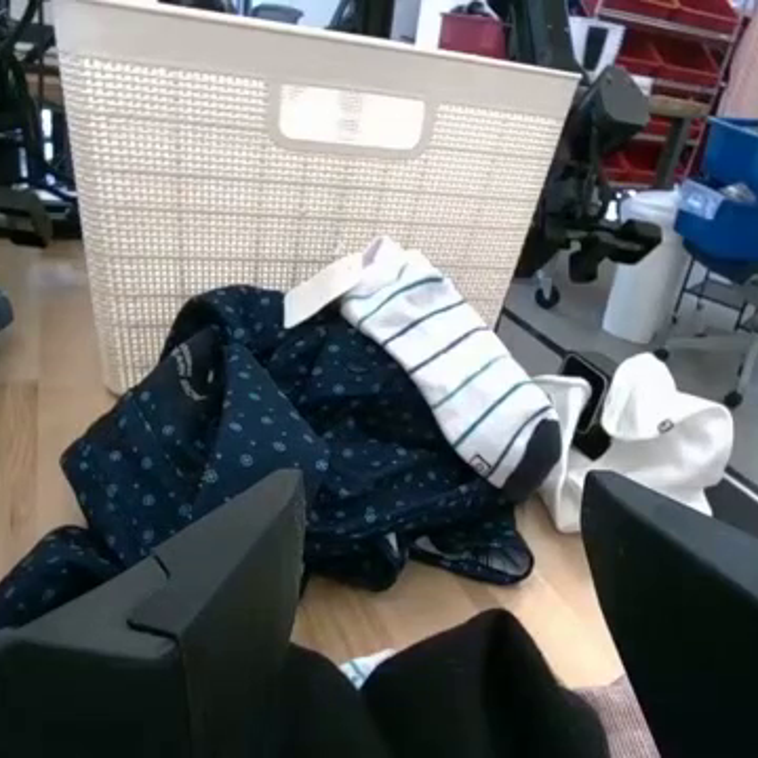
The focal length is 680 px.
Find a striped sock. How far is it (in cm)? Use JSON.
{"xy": [455, 380], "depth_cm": 37.2}
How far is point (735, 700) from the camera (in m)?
0.067
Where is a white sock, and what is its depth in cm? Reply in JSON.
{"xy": [655, 430], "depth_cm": 41.9}
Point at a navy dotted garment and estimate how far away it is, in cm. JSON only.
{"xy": [266, 455], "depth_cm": 29.5}
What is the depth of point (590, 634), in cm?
33.8
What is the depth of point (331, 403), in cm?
36.6
